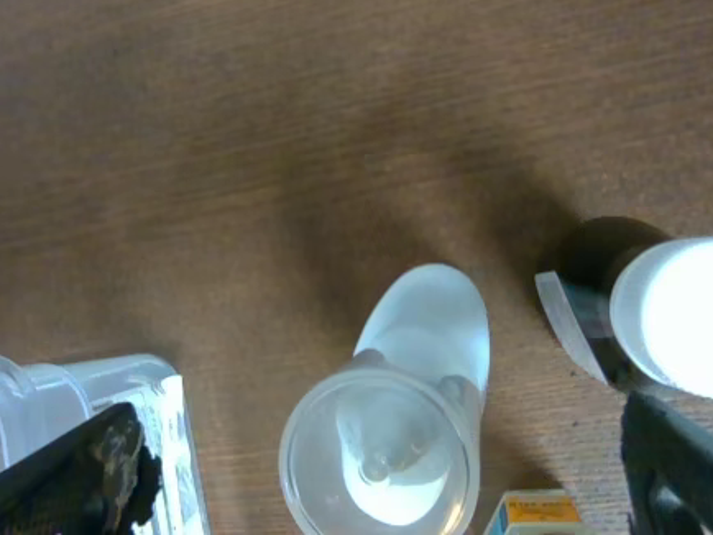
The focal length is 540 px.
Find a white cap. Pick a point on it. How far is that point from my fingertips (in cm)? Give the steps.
Where the fingertips would meet: at (359, 433), depth: about 9.5 cm
White cap: at (710, 306), depth: about 9.7 cm
Ahead = object depth - fingertip depth = 9.7 - 9.5 = 0.2 cm
Right of the fingertips: about 6.5 cm
Down from the fingertips: about -2.2 cm
Straight-line distance = sqrt(ahead^2 + right^2 + down^2) = sqrt(0.2^2 + 6.5^2 + (-2.2)^2) = 6.9 cm
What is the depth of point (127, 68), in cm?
25.2
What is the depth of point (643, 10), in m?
0.21
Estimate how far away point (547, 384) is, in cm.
20.5
